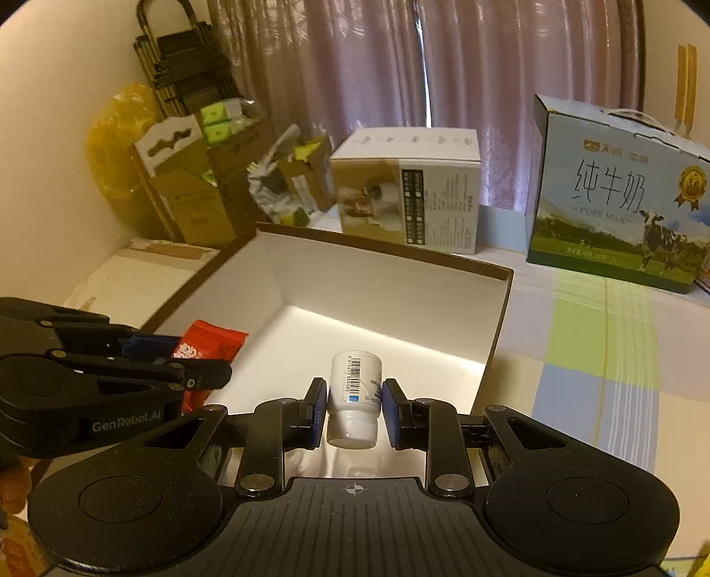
In three-dimensional space, how far apart are point <234, 102> and point <309, 117>?
436 millimeters
distance camera point <545, 255>
368 millimeters
Which of point <239, 71> or point <320, 149> is the shorter distance from the camera?
point <320, 149>
How far does point <320, 149> sit from point <498, 185>?
781 millimeters
